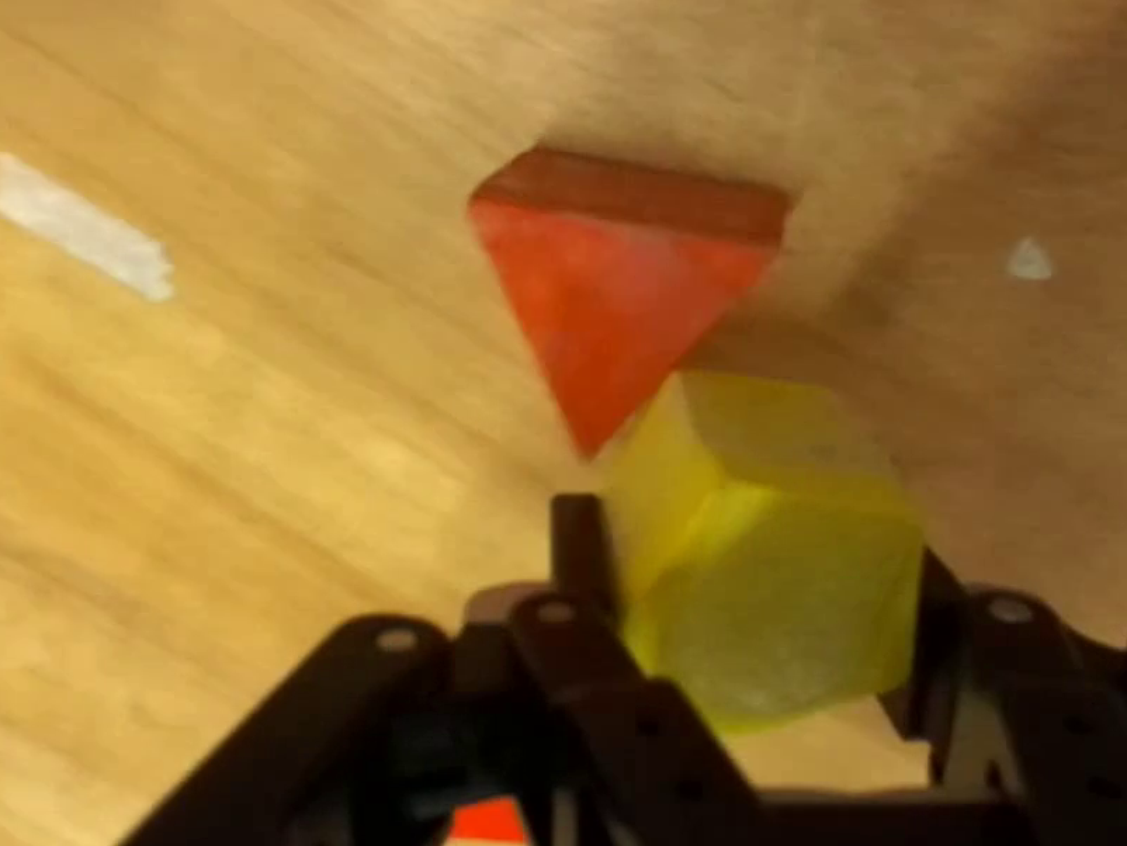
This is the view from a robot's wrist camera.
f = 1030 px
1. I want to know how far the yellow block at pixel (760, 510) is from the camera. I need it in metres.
roughly 0.124 m
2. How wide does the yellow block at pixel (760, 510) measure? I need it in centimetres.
roughly 3.9 cm
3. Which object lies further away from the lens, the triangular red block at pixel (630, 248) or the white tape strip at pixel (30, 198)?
the white tape strip
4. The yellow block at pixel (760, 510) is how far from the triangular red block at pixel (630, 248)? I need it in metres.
roughly 0.052 m
